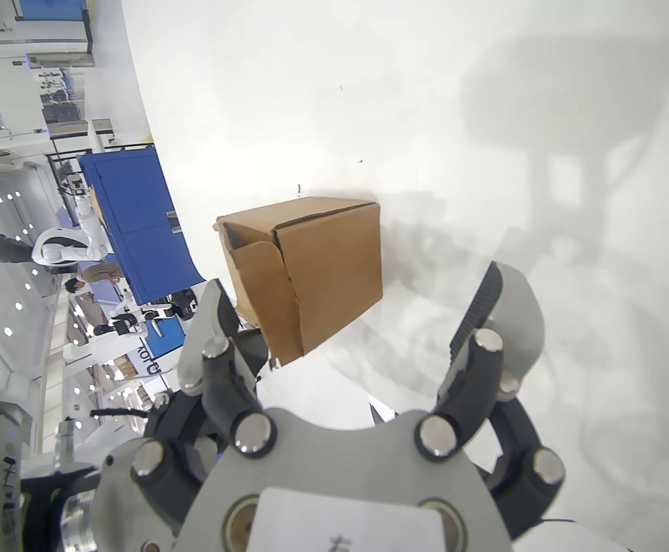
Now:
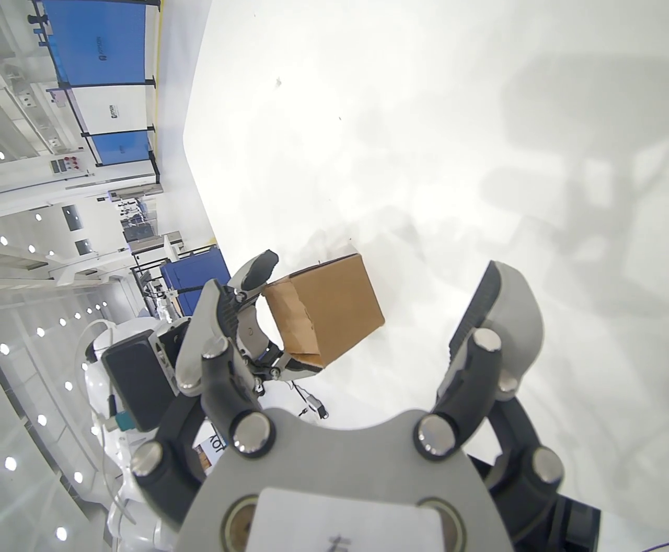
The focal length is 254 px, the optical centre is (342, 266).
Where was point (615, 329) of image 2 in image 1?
out of view
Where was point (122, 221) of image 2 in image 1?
[42, 96]
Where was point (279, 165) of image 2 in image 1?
[259, 13]
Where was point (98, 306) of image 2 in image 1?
[10, 196]
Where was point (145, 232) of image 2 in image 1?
[68, 114]
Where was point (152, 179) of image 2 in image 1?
[83, 46]
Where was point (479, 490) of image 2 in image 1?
on the gripper
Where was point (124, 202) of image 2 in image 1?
[46, 71]
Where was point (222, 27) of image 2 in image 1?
out of view
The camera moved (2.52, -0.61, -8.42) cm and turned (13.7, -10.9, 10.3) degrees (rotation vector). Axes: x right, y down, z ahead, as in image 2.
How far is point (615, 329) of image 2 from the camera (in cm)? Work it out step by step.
Same point in image 1: out of view, so can't triangulate
Depth ≈ 12.5 cm
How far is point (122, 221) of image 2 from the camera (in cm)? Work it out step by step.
Same point in image 1: (42, 96)
Lens distortion: too large to triangulate
Depth ≈ 465.6 cm
